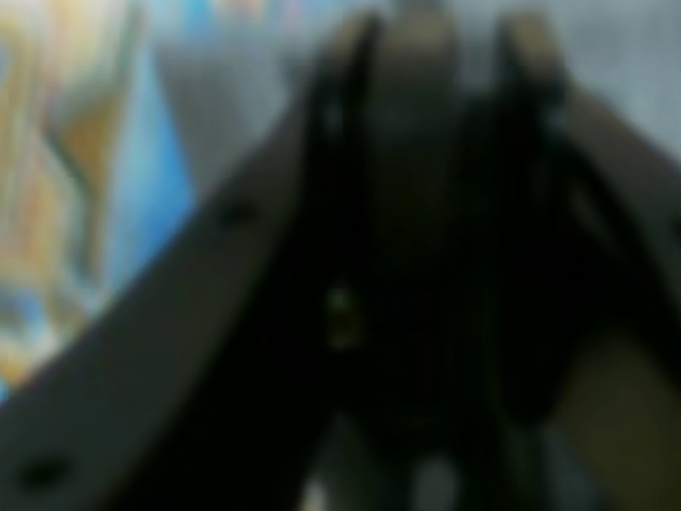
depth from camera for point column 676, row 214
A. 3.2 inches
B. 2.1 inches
A
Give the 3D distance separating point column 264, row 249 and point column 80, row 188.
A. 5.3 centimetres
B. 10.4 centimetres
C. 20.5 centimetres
B
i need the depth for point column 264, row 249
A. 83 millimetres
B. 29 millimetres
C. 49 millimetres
A
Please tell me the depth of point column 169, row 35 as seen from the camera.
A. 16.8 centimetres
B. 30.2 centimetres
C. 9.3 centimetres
A
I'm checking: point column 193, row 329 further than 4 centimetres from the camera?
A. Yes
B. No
A
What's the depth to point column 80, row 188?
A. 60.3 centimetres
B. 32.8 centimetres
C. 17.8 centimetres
C
